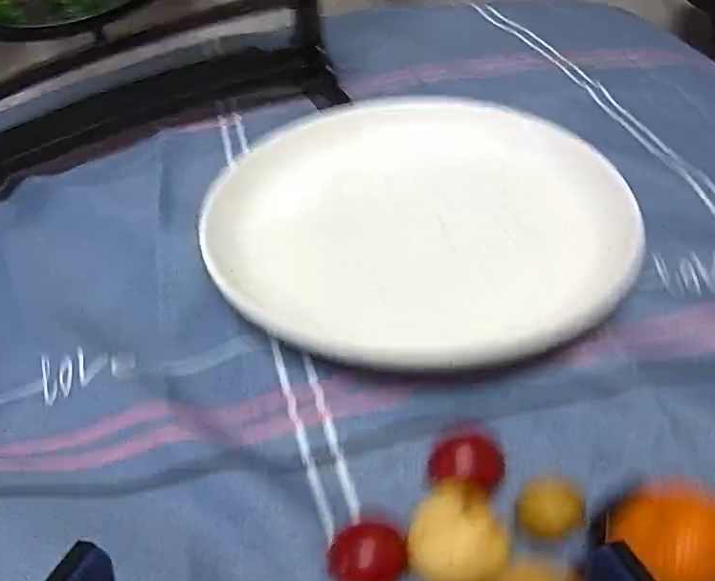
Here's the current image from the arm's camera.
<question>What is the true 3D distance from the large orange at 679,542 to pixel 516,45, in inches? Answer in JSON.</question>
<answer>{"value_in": 20.0}</answer>
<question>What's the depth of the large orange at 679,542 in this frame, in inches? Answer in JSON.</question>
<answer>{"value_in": 5.9}</answer>
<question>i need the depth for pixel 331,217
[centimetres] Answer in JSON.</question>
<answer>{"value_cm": 36.9}</answer>
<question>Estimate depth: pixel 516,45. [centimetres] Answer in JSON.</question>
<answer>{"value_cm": 53.9}</answer>
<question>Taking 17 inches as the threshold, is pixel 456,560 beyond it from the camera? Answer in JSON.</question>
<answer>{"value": false}</answer>
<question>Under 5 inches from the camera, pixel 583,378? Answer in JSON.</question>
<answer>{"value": false}</answer>
